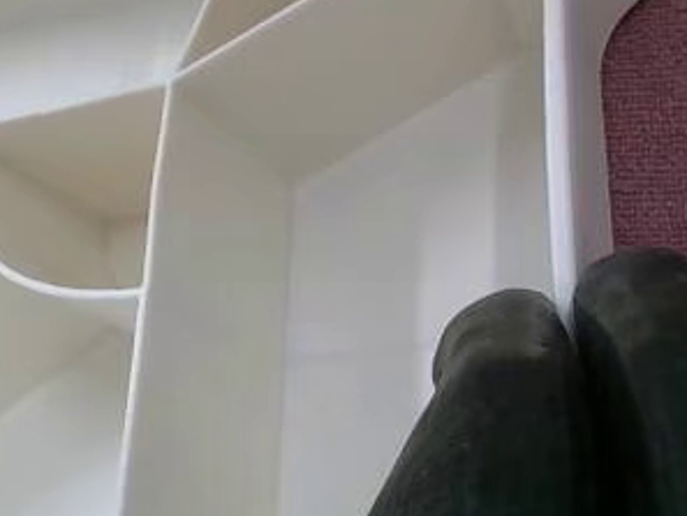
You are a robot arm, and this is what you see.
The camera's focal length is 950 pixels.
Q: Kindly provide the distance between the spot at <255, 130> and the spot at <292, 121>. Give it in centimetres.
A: approx. 0.6 centimetres
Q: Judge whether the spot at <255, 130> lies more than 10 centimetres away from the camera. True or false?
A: true
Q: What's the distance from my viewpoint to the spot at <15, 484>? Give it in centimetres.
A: approx. 16.3 centimetres
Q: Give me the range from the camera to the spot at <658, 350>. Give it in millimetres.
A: approx. 68 millimetres
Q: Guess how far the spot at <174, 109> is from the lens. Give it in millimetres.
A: approx. 146 millimetres
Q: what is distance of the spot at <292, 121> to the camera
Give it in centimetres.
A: approx. 15.4 centimetres
